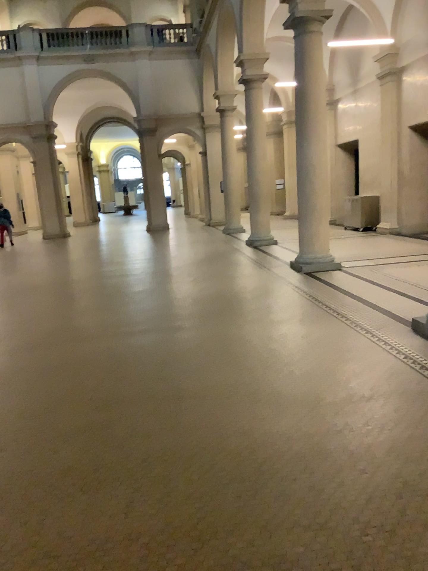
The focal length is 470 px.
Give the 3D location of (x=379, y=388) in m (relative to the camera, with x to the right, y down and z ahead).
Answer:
(1.24, 0.81, 3.54)

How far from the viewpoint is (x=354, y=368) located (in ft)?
12.9

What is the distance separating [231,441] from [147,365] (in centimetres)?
158

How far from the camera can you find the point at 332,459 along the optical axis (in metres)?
2.70

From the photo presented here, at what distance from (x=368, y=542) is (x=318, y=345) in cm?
252

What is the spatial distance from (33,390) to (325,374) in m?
2.41

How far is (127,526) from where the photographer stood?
2.26m

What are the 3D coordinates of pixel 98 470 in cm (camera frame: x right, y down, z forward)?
(-66, 110, 273)

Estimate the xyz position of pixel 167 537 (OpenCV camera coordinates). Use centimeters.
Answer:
(-21, 118, 218)

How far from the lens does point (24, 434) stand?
3213 mm

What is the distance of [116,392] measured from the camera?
3809 mm

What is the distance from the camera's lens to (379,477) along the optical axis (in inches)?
98.9

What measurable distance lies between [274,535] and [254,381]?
1.72 m

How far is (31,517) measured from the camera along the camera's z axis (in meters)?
2.36

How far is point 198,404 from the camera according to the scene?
11.5 feet

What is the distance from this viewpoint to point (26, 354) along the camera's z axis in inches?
190

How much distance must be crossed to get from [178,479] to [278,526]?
64 cm
